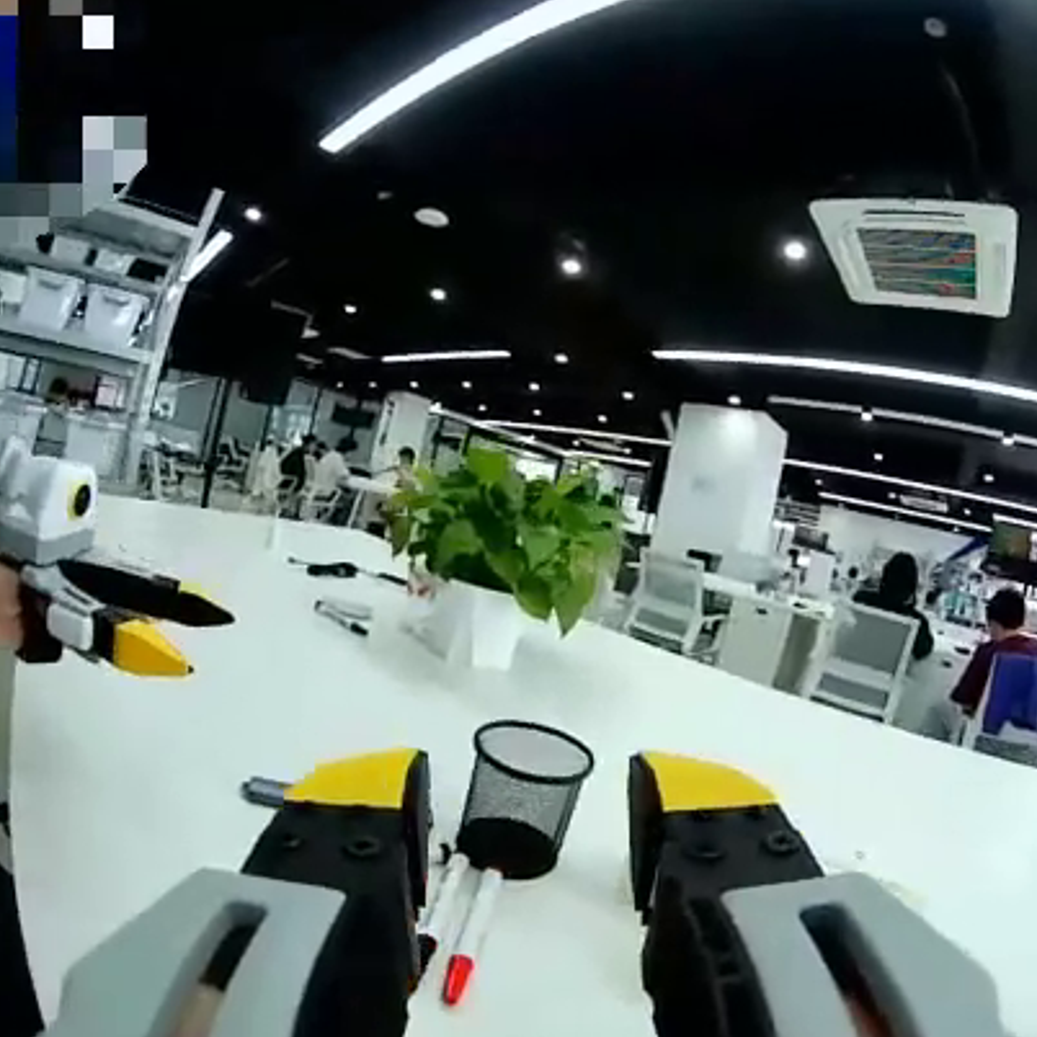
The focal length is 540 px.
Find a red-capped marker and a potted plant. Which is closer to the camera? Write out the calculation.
Red-capped marker: pixel (473, 937), depth: about 25.9 cm
Potted plant: pixel (506, 545), depth: about 75.6 cm
Comparison: 25.9 < 75.6
Closer to the camera: red-capped marker
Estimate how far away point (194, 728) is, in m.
0.407
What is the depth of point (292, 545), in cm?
140.1
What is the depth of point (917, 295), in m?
2.054
